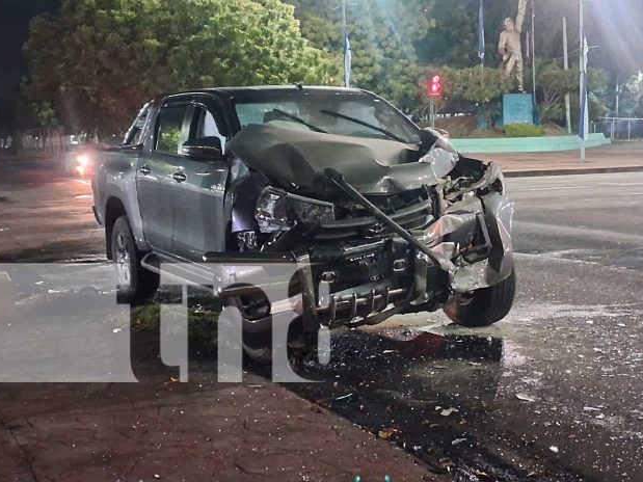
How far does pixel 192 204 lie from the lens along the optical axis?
656cm

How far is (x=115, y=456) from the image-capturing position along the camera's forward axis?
4399 mm

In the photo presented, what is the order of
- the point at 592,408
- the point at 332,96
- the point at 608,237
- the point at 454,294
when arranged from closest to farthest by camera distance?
the point at 592,408, the point at 454,294, the point at 332,96, the point at 608,237

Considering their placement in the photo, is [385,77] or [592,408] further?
[385,77]

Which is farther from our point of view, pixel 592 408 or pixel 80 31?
pixel 80 31

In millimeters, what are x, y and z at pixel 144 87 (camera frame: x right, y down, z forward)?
(-6948, -6030, 34082)

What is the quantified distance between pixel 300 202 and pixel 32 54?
146 feet

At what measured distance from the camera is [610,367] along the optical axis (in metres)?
5.67

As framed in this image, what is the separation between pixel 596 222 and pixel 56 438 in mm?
10233

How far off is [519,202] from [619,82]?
169 feet

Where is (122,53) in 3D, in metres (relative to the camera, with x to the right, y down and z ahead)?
(-7.94, -7.47, 34.50)

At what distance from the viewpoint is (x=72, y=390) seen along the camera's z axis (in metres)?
5.55

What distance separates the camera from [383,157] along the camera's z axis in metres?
6.01

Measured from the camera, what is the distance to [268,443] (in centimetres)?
455

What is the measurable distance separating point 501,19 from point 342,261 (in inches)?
2037

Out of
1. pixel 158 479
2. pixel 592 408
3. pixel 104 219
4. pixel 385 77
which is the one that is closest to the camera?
pixel 158 479

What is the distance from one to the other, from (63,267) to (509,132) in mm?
37233

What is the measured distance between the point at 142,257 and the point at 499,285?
10.9 ft

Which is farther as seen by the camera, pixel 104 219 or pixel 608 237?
pixel 608 237

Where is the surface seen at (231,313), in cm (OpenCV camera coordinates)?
(-65, 52, 625)

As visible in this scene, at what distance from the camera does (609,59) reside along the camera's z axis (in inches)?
2481

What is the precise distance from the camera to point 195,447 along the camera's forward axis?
4.50m

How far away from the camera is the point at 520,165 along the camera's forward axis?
102ft
